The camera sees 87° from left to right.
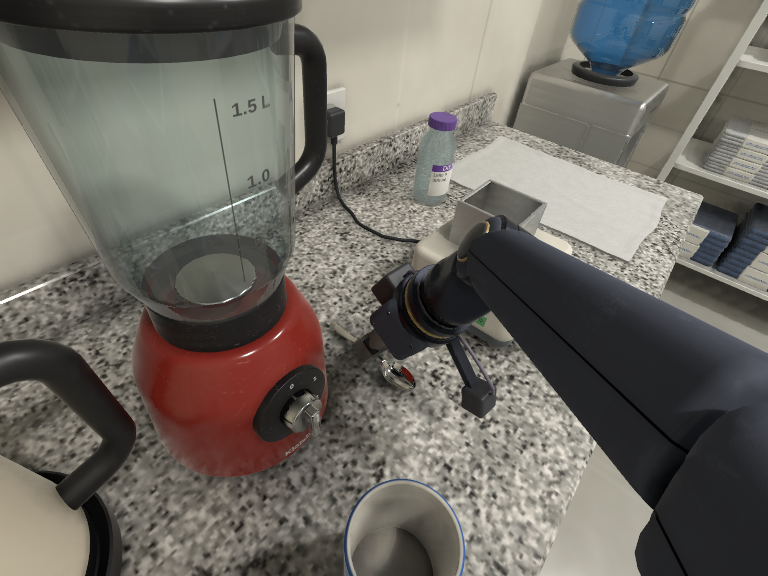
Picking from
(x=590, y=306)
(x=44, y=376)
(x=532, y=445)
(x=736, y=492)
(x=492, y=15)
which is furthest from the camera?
(x=492, y=15)

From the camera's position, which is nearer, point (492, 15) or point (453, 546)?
point (453, 546)

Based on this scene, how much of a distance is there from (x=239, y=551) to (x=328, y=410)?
14.4cm

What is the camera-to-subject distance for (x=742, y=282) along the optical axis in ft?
5.981

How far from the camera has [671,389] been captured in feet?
0.304

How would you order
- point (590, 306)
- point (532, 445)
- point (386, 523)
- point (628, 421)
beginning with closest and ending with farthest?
point (628, 421)
point (590, 306)
point (386, 523)
point (532, 445)

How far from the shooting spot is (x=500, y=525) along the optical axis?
364 mm

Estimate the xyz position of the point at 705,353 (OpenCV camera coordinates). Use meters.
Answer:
(0.073, 0.015, 0.091)

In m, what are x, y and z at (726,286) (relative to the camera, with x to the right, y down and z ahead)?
(1.805, -0.008, 2.124)

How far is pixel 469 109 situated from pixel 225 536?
0.982 m

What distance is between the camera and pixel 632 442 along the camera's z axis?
9.4 centimetres

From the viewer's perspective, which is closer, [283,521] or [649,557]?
[649,557]

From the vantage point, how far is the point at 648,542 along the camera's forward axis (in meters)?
0.083

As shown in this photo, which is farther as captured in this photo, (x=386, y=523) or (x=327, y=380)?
(x=327, y=380)

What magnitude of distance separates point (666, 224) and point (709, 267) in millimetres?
1469

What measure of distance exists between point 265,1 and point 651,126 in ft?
8.243

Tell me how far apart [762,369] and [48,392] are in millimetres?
549

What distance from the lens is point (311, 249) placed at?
62.9 cm

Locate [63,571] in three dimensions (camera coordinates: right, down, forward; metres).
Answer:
(-0.211, 0.187, 0.265)

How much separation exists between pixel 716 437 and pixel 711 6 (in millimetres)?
2494

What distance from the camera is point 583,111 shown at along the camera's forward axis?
1119 mm

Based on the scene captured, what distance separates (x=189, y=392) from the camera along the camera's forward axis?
29.4cm

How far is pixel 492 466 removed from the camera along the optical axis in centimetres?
40.3
